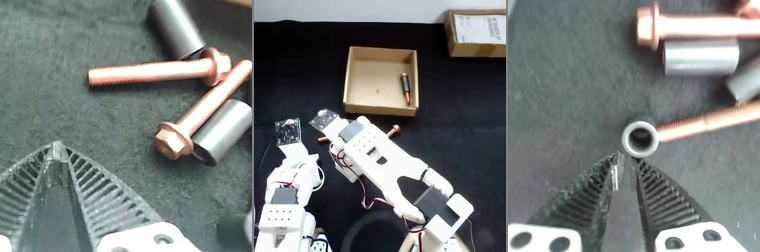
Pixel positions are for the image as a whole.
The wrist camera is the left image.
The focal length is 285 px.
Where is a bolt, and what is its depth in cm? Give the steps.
Pixel: (154, 72)
Endpoints: (110, 66), (230, 66)
Apparent size = 230 - 110 = 120 px
Real size ≈ 6.5 cm
Distance = focal length * real size / apparent size = 285 * 6.5 / 120 = 15.4 cm
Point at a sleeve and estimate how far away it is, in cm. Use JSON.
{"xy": [175, 23], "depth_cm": 15.3}
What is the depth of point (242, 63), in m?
0.163
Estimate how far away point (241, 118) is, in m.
0.147
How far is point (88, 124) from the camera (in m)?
0.149
